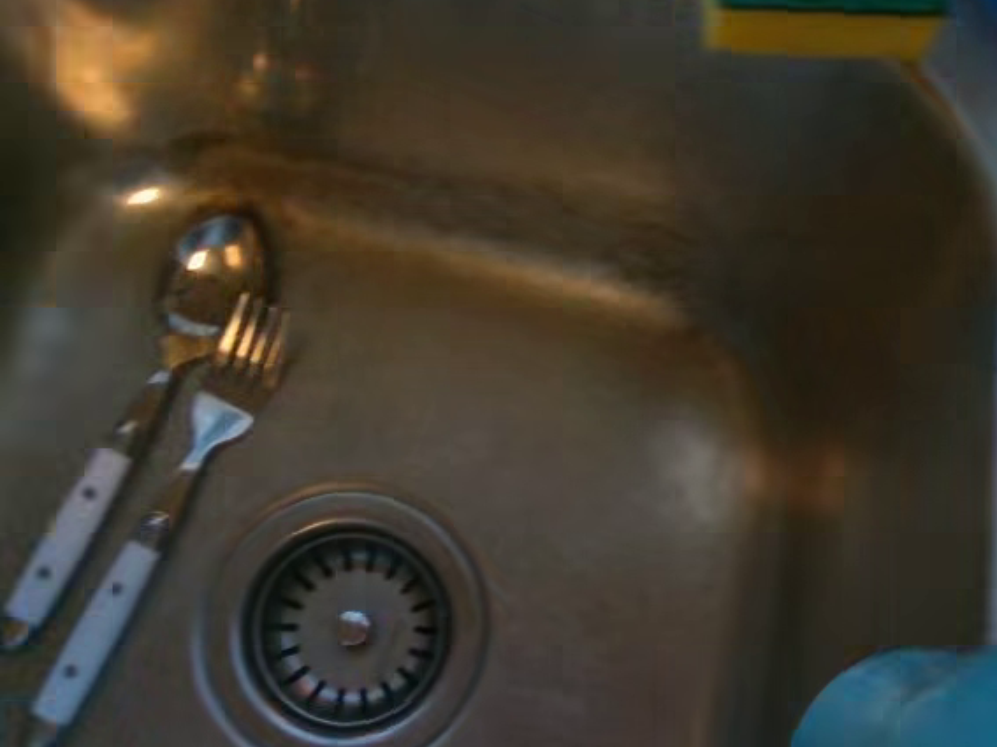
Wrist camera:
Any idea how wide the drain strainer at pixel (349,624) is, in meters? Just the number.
0.081
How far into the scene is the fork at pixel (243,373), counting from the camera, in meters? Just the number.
0.456
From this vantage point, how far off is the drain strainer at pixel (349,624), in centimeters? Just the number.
43.7
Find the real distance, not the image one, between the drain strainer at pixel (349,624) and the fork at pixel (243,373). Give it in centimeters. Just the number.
11.7
